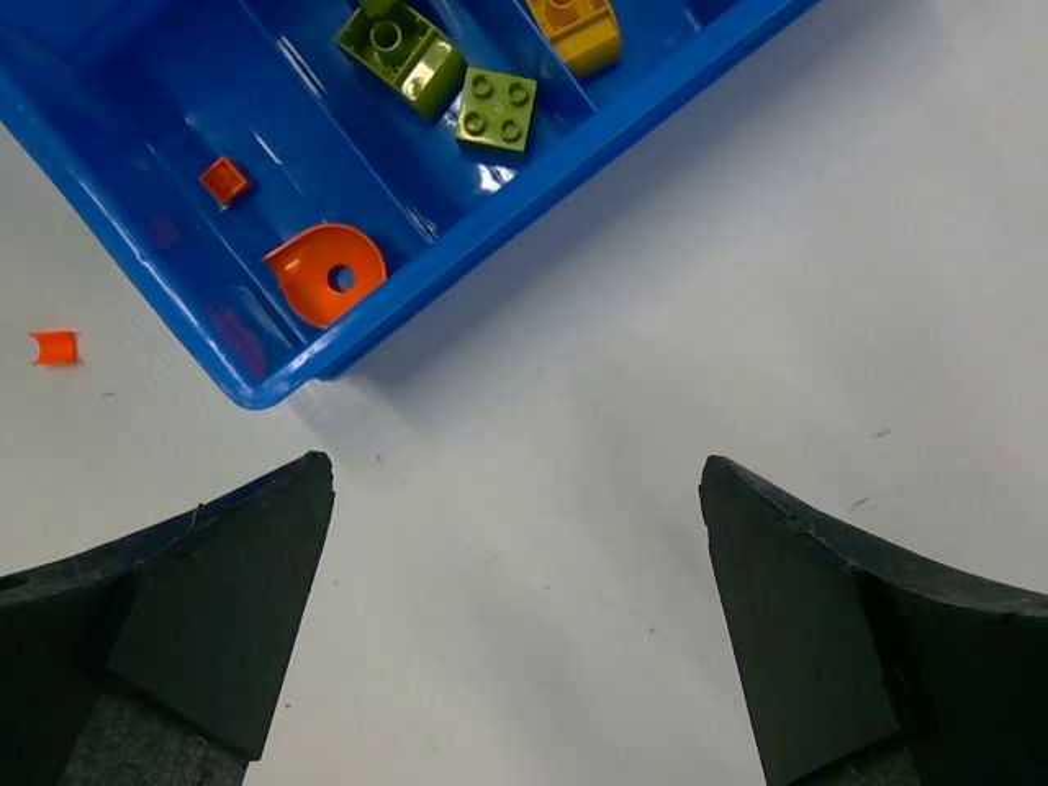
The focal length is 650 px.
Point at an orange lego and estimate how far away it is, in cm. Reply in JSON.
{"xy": [223, 179], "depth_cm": 29.8}
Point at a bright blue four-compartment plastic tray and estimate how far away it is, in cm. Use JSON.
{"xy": [125, 94], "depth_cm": 29.9}
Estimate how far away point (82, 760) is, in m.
0.07
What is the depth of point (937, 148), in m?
0.31
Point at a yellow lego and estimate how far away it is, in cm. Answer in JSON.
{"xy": [580, 28], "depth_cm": 28.0}
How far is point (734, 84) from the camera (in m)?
0.31
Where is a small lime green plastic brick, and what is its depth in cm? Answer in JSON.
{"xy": [496, 110], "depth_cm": 28.3}
